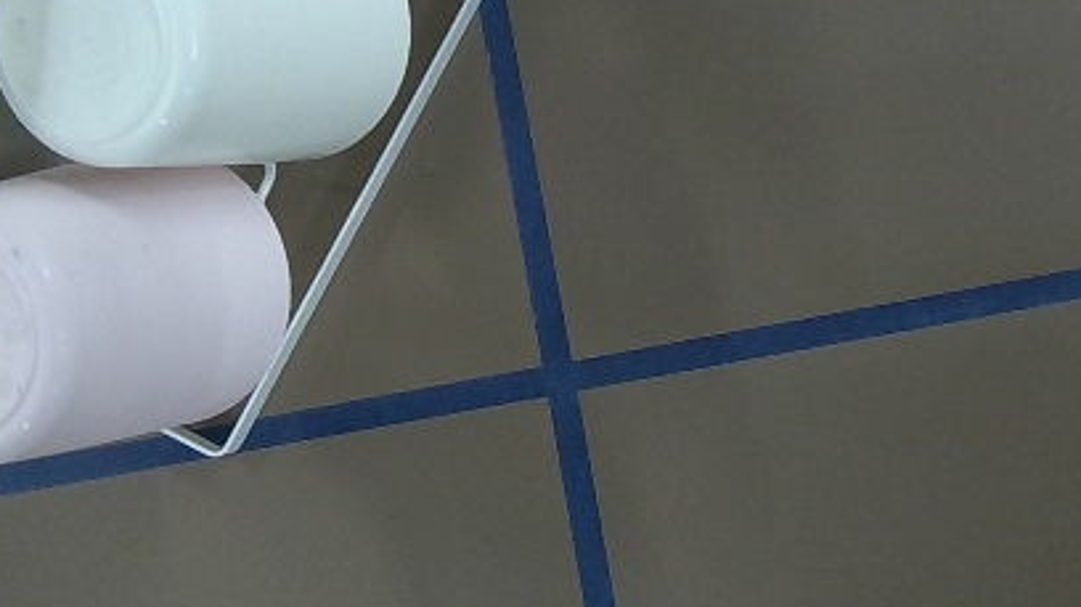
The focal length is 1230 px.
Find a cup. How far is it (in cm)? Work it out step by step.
Position in the image: (59, 311)
Edge pixels: (36, 175), (98, 441)
Apparent span = sqrt((98 - 36)**2 + (441 - 175)**2) = 273 px
Actual span ~ 6.1 cm
Depth = focal length * actual span / apparent span = 1230 * 6.1 / 273 = 27.5 cm
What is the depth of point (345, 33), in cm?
30.7
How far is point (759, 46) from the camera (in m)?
0.42
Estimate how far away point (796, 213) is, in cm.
41.1
